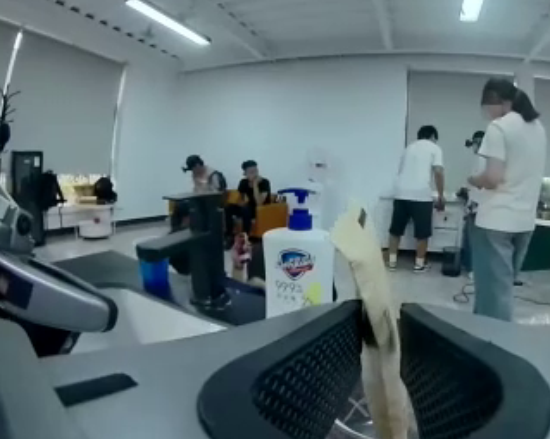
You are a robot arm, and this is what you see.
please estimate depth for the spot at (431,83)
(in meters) 2.689 m.
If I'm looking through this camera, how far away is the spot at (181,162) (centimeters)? 472.6 cm.
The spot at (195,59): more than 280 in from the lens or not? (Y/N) N.
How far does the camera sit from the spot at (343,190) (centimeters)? 343.0 cm.
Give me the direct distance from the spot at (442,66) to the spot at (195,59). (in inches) 157.4 in.
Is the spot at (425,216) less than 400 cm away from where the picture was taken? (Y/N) Y.
